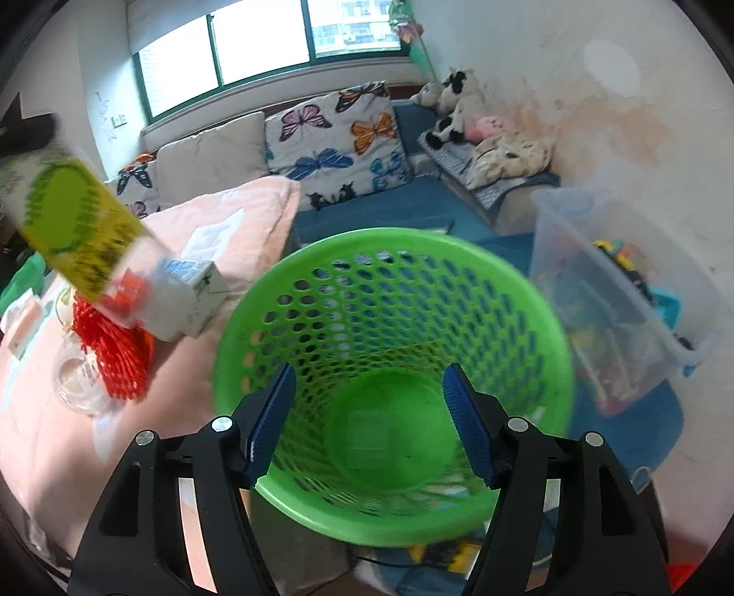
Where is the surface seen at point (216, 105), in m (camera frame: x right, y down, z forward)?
(-1.044, -1.297, 1.392)

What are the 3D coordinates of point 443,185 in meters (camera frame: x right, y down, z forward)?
(0.319, -0.473, 1.120)

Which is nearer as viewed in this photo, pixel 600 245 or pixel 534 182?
pixel 600 245

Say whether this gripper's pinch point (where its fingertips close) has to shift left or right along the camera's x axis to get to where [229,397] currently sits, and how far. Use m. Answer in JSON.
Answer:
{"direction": "left", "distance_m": 0.098}

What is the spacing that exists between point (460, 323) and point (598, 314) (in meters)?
0.282

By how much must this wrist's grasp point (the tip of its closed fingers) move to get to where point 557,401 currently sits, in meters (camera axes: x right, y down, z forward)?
(0.126, 0.035, 0.021)

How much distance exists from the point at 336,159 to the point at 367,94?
12.87 inches

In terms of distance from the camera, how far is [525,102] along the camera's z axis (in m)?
0.705

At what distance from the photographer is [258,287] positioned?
0.238 m

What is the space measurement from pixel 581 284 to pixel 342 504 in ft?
1.575

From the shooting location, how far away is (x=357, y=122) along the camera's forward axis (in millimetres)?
993

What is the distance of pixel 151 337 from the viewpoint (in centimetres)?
19.7

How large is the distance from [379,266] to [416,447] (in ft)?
0.812

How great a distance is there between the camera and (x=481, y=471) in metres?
0.067

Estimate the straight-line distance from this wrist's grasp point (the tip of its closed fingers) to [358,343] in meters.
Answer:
0.245

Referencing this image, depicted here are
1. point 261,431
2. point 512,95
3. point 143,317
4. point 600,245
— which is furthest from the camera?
point 512,95

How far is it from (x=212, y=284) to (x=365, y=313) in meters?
0.181

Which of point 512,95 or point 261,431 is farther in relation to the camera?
point 512,95

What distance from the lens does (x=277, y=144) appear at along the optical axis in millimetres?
997

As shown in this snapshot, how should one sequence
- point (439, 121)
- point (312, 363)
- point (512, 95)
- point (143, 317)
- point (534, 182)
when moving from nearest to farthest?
point (143, 317) → point (312, 363) → point (534, 182) → point (512, 95) → point (439, 121)

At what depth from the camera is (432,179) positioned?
3.844ft

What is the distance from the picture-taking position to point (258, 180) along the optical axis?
50.1 centimetres

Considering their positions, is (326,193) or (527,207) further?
(326,193)

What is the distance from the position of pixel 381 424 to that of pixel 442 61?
1.604m

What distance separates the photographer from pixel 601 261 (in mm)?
309

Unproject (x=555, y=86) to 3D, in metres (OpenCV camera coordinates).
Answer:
(0.563, -0.631, 0.531)

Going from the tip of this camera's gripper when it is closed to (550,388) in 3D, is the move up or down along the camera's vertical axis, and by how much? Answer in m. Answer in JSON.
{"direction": "down", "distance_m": 0.030}
